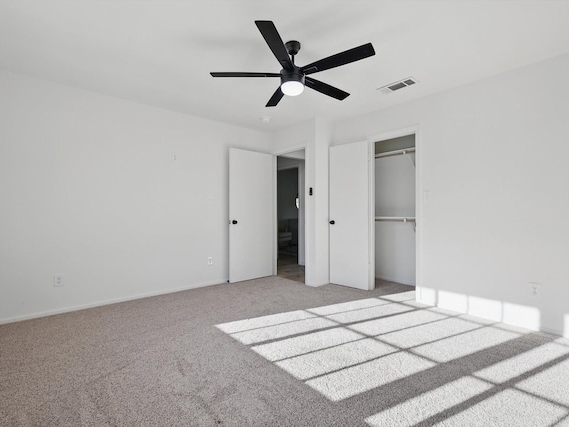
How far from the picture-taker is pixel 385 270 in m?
4.75

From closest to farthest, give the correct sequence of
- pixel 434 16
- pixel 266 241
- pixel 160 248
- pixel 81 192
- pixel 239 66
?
pixel 434 16
pixel 239 66
pixel 81 192
pixel 160 248
pixel 266 241

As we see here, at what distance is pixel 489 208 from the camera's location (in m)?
3.02

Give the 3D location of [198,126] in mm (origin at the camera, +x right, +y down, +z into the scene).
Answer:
(-1251, -1264, 4314)

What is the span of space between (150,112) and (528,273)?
455cm

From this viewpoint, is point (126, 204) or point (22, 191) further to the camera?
point (126, 204)

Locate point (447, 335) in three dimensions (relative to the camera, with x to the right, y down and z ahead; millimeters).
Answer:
(1420, 1063, 2593)

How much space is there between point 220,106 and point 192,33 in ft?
5.16

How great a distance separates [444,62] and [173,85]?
2.73 meters

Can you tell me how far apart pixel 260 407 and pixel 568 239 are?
2.87 meters

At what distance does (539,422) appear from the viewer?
1.52 m

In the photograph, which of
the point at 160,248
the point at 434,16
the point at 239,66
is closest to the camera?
the point at 434,16

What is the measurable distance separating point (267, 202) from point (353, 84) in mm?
2415

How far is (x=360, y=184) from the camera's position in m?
4.16

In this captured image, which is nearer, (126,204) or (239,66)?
(239,66)

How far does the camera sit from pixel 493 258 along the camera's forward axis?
300 cm

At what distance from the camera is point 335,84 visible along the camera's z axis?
10.5ft

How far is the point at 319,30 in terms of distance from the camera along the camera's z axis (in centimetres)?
226

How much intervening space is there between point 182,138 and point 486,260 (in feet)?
13.0

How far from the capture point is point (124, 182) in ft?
11.9

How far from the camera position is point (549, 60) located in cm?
267

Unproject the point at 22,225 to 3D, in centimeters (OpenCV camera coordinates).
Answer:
(-264, 12, 298)

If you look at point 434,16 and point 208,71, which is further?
point 208,71
